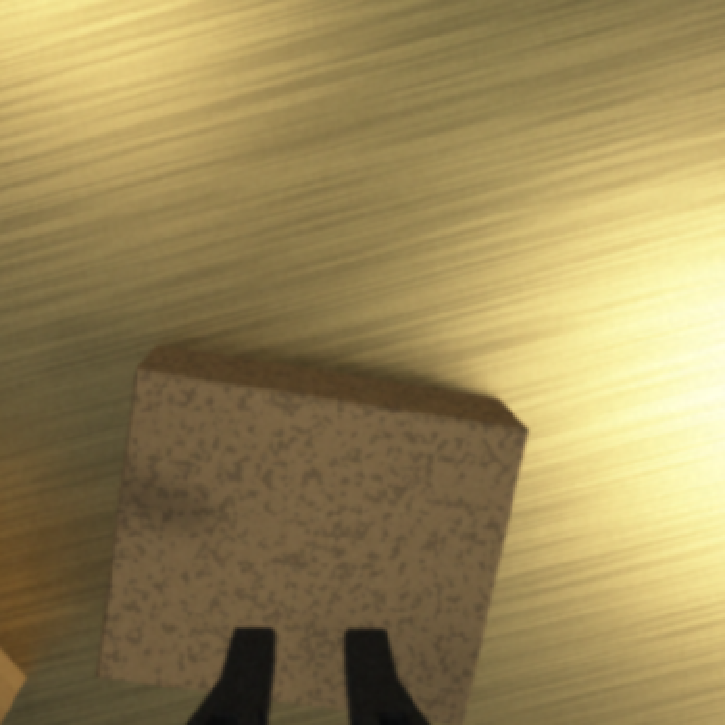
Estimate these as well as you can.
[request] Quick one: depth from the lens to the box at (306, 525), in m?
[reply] 0.173
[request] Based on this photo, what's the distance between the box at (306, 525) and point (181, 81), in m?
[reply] 0.106
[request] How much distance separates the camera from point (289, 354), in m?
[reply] 0.192
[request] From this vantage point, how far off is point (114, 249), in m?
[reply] 0.183
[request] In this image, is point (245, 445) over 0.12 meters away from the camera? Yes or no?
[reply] Yes.
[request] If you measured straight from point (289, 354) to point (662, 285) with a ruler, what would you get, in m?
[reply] 0.095
